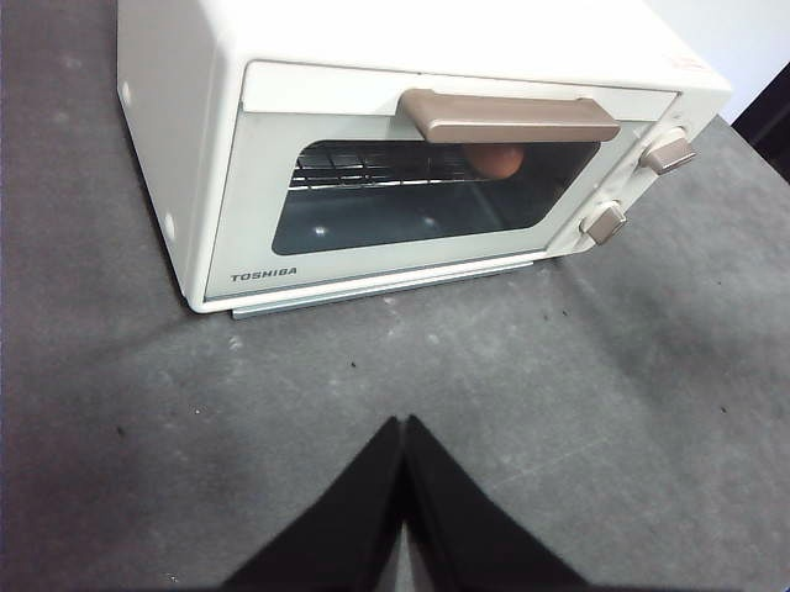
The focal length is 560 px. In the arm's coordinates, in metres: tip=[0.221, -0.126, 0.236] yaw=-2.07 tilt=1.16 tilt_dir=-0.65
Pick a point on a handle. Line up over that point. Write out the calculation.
Handle: at (446, 117)
Going straight down, the gripper lands: below the picture
Error right in the picture ≈ 0.023 m
Error up in the picture ≈ 0.170 m
Picture right, in the arm's axes = (cos(yaw), sin(yaw)) = (cos(-2.07), sin(-2.07)) = (-0.479, -0.878)
Picture up, in the arm's axes = (-sin(yaw), cos(yaw)) = (0.878, -0.479)
Move = error right × picture right + error up × picture up = 0.023 × (-0.479, -0.878) + 0.170 × (0.878, -0.479) = (0.138, -0.102) m
Goal = tip + move = (0.221, -0.126) + (0.138, -0.102) = (0.359, -0.228) m
Length of the move = √(0.138² + (-0.102)²) = 0.172 m
Lined up before moving (within 0.02 m)? 0.172 ≥ 0.02, so no
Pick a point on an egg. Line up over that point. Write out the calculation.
Egg: at (495, 160)
Going straight down, the gripper lands: below the picture
Error right in the picture ≈ 0.082 m
Error up in the picture ≈ 0.245 m
Picture right, in the arm's axes = (cos(yaw), sin(yaw)) = (cos(-2.07), sin(-2.07)) = (-0.479, -0.878)
Picture up, in the arm's axes = (-sin(yaw), cos(yaw)) = (0.878, -0.479)
Move = error right × picture right + error up × picture up = 0.082 × (-0.479, -0.878) + 0.245 × (0.878, -0.479) = (0.176, -0.189) m
Goal = tip + move = (0.221, -0.126) + (0.176, -0.189) = (0.397, -0.315) m
Length of the move = √(0.176² + (-0.189)²) = 0.258 m
Lined up before moving (within 0.02 m)? 0.258 ≥ 0.02, so no
